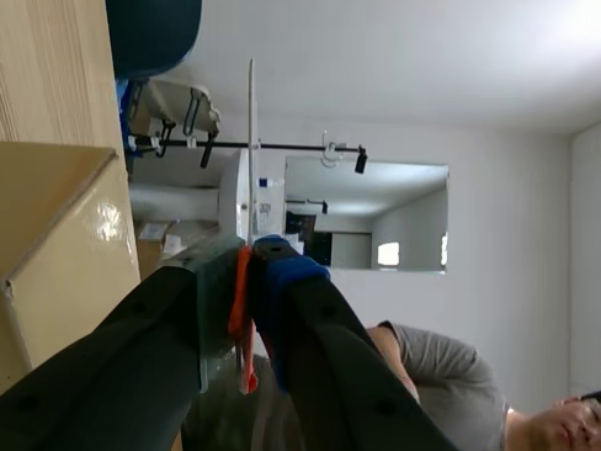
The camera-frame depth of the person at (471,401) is 0.98 m.
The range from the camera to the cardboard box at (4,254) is 0.14 m.
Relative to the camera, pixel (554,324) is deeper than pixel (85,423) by 2.40 m.
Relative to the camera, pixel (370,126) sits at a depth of 2.55 m.
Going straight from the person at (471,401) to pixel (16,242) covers 1.01 m.
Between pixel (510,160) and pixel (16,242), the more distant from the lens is pixel (510,160).
